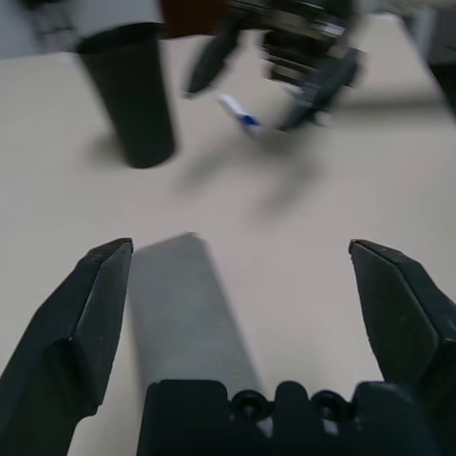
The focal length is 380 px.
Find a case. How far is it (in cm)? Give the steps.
Location: (185, 305)
Edge pixels: (132, 324), (232, 311)
Apparent size = √((232 − 132)² + (324 − 311)²) = 101 px
Actual size ≈ 5.7 cm
Distance = focal length × actual size / apparent size = 380 × 5.7 / 101 = 21.4 cm
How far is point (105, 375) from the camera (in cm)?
9.2
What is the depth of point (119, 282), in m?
0.109
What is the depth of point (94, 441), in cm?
19.1
